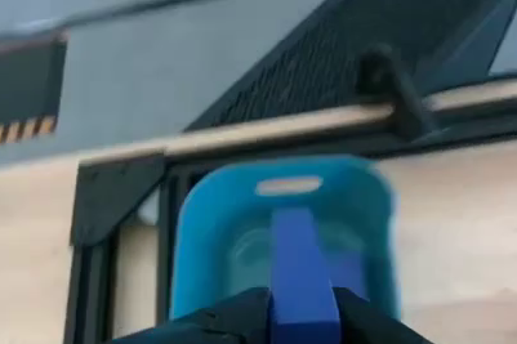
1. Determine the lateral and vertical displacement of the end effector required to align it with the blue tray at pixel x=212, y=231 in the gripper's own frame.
left by 1.5 inches; down by 0.8 inches
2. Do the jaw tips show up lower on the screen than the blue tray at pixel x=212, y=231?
yes
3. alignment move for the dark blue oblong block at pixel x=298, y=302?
left by 0.1 inches; up by 0.4 inches
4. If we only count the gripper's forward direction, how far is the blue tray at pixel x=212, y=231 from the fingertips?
4.7 inches
